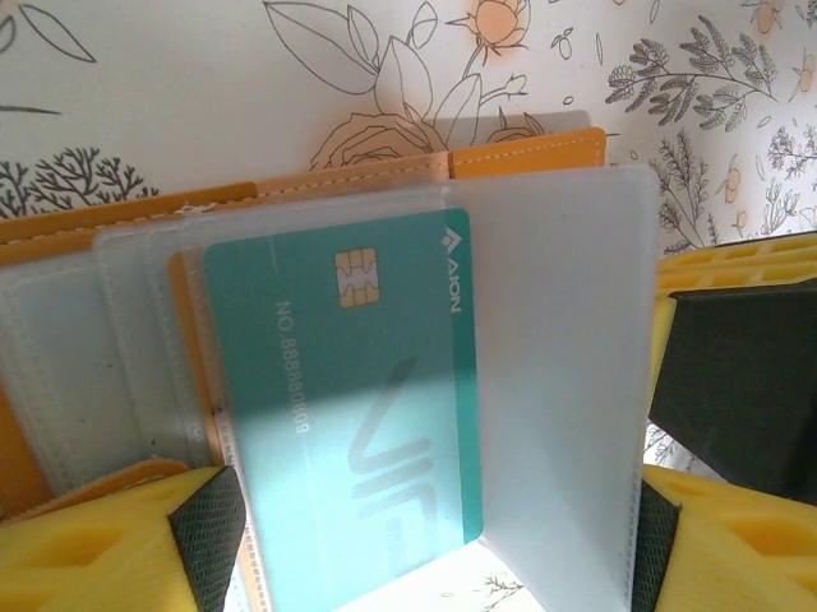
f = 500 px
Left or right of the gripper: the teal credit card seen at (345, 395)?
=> Left.
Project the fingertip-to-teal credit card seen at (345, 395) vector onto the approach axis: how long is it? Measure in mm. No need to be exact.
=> 10 mm.
